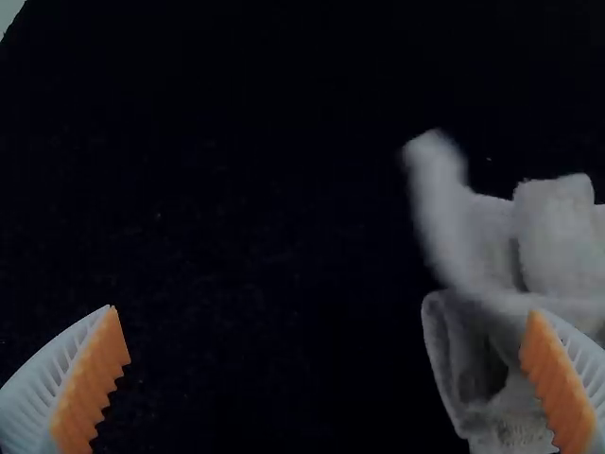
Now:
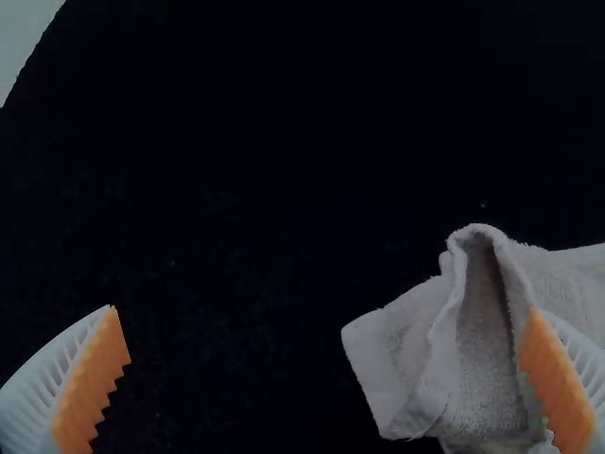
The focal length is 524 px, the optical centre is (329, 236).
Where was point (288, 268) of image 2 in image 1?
[280, 221]
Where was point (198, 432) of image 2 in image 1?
[182, 401]
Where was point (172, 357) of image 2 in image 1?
[154, 319]
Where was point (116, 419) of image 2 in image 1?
hidden
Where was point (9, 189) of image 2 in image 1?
out of view
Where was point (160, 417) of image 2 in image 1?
[141, 384]
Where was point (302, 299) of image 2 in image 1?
[294, 254]
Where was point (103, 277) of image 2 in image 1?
[83, 233]
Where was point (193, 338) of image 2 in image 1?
[177, 297]
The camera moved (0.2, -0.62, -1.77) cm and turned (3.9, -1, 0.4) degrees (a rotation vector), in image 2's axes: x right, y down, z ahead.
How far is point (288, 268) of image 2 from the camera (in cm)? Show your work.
Match in image 1: (280, 221)
Lens distortion: small
Without the rotation = (280, 221) rotated by (-3.9, 1, -0.4) degrees = (289, 257)
Disparity in y = 257 − 268 = -11 px
Pixels from centre = 257 − 236 = 21 px
Depth = (focal length × move down − pixels from centre × move ahead) ÷ disparity = (524 × (-0.62) − 21 × (-1.77)) ÷ (-11) = (-324.88 − (-37.17)) ÷ (-11) = -287.71 ÷ (-11) = 26.2 cm
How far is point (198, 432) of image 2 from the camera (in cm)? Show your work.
Match in image 1: (182, 401)
Lens distortion: too large to triangulate
Depth ≈ 20.3 cm
